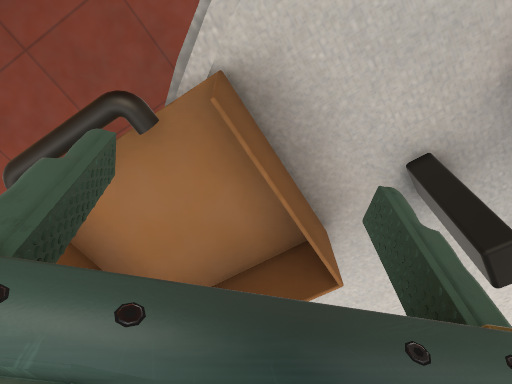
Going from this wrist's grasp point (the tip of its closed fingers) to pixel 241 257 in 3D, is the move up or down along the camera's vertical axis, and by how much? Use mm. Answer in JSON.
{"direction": "down", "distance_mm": 60}

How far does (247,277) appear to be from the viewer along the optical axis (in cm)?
29.4

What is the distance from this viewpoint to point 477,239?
18.4cm

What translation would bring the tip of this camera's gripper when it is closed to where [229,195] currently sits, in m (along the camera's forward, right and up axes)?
(0.111, -0.017, -0.008)

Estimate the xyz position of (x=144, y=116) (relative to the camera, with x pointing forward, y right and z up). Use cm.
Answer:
(18.8, -5.9, 4.0)

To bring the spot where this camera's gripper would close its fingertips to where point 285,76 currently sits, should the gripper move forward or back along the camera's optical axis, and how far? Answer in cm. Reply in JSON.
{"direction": "forward", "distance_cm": 7.5}

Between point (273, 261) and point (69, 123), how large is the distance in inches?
7.04

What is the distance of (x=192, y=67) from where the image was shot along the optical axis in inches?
9.21

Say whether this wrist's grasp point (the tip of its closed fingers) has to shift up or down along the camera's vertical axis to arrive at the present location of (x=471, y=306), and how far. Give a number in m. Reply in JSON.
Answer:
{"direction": "down", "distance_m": 0.037}

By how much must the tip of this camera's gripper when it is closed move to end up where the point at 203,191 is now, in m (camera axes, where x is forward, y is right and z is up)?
(0.108, -0.036, -0.005)

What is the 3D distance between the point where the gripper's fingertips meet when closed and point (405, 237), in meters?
0.066

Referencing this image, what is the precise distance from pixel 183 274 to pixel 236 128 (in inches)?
6.69

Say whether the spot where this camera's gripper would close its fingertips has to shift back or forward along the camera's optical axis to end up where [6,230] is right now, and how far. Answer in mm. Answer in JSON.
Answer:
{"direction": "back", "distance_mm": 71}

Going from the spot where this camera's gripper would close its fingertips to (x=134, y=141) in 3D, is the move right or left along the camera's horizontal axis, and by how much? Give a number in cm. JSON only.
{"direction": "left", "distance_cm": 7.9}

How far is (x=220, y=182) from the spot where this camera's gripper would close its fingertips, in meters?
0.107

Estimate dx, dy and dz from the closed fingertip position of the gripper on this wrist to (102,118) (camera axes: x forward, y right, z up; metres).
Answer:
(0.034, -0.078, 0.034)

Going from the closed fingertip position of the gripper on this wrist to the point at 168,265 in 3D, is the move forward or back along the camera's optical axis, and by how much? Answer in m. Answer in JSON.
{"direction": "forward", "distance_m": 0.145}

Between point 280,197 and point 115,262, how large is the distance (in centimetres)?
17.1

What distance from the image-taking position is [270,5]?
20.7 centimetres

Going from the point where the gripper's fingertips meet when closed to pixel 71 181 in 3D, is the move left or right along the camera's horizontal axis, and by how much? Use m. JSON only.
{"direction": "left", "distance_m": 0.052}
